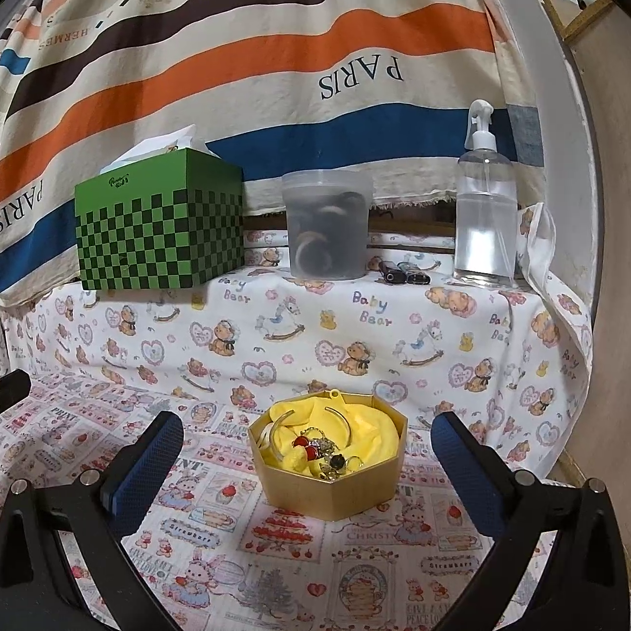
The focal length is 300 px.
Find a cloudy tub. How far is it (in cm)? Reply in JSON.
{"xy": [327, 228], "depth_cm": 26.6}
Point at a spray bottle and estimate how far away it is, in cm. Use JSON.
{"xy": [485, 213], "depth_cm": 25.6}
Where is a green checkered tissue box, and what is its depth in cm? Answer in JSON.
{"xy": [162, 228], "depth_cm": 24.5}
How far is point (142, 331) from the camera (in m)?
0.311
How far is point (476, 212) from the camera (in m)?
0.261
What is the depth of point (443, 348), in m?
0.253
